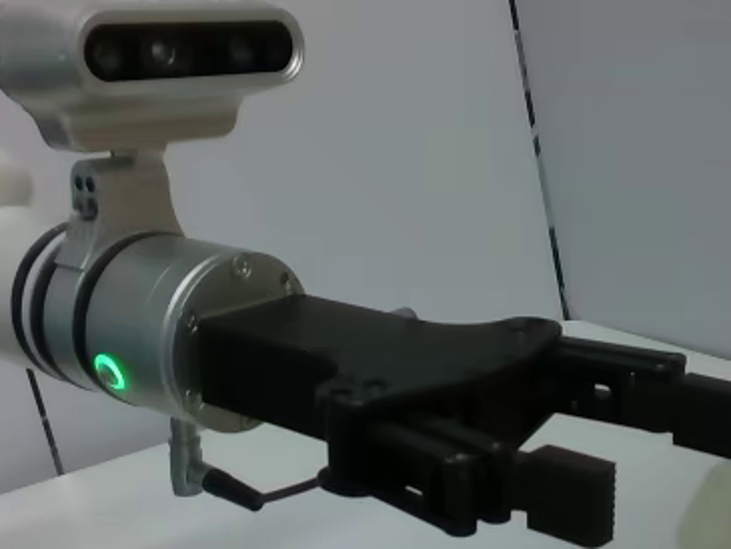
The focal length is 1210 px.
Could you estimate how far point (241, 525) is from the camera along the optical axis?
2.237 ft

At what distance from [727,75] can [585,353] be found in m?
0.436

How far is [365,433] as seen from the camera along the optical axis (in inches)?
11.55

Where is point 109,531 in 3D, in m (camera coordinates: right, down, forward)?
(-0.151, 0.152, 0.719)

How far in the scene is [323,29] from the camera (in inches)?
34.79

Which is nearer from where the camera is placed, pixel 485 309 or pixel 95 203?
pixel 95 203

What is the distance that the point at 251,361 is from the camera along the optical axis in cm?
33.9

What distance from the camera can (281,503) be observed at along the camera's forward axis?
0.705m

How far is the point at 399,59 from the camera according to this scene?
35.57 inches

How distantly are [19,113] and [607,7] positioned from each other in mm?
396

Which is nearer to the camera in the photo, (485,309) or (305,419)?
(305,419)

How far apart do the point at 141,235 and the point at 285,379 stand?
8.9 cm

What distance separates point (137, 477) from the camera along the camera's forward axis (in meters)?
0.807

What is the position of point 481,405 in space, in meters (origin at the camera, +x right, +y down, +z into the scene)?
(0.030, 0.034, 0.311)

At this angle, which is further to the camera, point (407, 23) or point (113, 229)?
point (407, 23)

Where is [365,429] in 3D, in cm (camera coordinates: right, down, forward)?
(0.0, 3.8, 29.3)

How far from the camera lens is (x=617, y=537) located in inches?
22.20

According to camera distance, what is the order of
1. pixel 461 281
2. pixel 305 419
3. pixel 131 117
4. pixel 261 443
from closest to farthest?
pixel 305 419 → pixel 131 117 → pixel 261 443 → pixel 461 281

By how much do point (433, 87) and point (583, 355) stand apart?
0.606 metres

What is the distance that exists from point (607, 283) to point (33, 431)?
430mm

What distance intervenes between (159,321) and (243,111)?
0.535 metres

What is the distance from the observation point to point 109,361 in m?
0.372

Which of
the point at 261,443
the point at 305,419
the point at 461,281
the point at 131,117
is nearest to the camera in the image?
the point at 305,419
